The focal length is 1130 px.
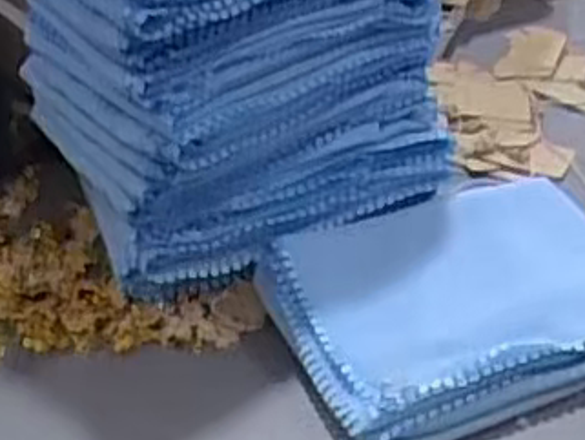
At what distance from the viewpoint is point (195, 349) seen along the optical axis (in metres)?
0.629

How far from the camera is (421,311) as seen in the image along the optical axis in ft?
1.975

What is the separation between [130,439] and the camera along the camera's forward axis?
571 millimetres

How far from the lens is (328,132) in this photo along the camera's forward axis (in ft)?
2.156

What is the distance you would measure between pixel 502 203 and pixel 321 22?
6.39 inches

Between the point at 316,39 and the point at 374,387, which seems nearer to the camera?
the point at 374,387

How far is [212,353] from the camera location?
0.626 meters

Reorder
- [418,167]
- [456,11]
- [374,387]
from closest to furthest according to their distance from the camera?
[374,387], [418,167], [456,11]

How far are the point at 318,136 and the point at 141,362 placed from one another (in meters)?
0.164

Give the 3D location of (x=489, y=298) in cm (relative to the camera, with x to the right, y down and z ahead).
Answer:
(10.4, 4.1, 60.8)

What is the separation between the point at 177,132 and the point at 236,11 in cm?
7.1

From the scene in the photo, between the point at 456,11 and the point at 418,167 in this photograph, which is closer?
the point at 418,167

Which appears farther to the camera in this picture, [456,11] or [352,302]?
[456,11]

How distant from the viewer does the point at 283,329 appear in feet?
2.042

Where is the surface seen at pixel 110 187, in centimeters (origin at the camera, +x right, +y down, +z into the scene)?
(-10.3, -1.8, 62.6)

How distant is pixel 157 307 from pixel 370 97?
0.572 ft

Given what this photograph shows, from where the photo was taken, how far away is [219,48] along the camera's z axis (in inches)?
23.21

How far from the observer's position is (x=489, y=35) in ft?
2.988

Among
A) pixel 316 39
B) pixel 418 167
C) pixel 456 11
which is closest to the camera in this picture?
pixel 316 39

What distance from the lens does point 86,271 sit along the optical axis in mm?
685

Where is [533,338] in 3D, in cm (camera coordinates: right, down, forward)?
(11.9, 5.9, 57.5)

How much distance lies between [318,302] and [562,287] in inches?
5.11

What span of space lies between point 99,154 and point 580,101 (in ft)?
1.228
